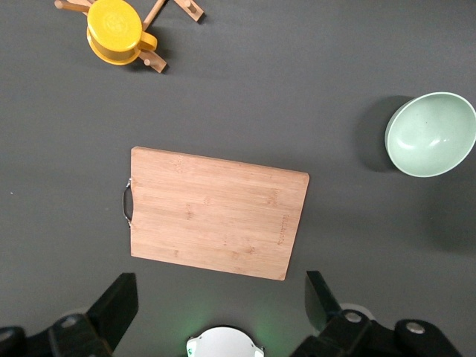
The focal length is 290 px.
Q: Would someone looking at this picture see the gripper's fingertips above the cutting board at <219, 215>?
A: no
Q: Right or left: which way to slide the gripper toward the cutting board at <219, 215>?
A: left
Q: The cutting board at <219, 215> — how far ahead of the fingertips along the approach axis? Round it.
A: about 40 centimeters
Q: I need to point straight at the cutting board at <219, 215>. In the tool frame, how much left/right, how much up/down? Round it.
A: left 3 centimeters / down 4 centimeters
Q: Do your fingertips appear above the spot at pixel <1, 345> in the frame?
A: yes
